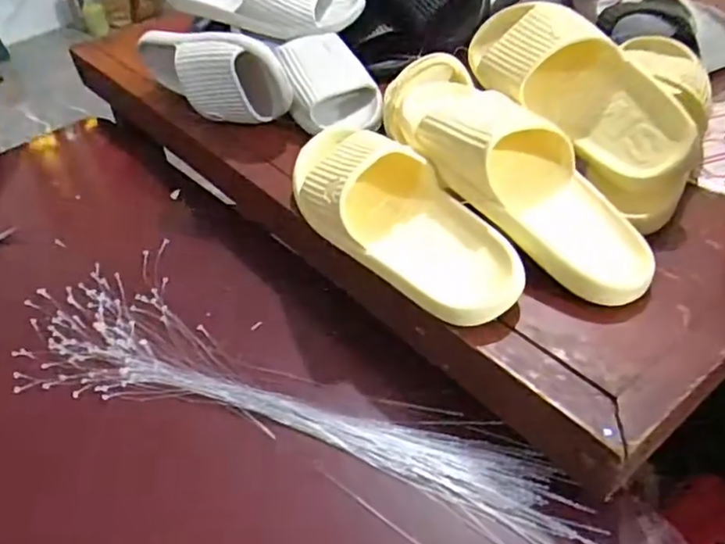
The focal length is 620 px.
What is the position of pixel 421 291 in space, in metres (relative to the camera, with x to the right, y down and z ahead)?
(0.047, 0.015, 0.490)

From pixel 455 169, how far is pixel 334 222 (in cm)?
11.4

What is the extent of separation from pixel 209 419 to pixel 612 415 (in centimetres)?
32.5

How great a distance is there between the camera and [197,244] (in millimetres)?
729

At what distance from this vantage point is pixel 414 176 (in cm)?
59.6

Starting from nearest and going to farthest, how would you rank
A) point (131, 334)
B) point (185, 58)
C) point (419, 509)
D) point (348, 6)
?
point (419, 509) → point (131, 334) → point (185, 58) → point (348, 6)

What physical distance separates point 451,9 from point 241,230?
399mm

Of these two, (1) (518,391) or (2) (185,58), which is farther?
(2) (185,58)

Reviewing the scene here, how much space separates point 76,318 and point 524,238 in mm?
457

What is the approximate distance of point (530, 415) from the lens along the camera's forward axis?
47.5 centimetres

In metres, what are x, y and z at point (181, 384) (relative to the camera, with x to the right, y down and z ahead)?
(-0.165, 0.103, 0.561)

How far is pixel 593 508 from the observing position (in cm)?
44.8

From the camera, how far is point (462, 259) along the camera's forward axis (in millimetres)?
493

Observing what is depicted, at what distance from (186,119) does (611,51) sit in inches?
20.94

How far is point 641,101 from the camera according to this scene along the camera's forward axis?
54.8cm

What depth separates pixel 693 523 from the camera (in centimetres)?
95.0

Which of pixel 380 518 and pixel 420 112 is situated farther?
pixel 420 112

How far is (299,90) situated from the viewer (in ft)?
2.244

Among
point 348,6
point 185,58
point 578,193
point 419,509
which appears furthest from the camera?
point 348,6

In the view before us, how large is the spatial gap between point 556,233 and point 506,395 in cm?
13.6

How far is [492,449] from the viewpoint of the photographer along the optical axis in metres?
0.489

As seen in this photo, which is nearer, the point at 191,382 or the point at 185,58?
the point at 191,382

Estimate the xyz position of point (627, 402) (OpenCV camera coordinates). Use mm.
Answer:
(183, 90, 425)
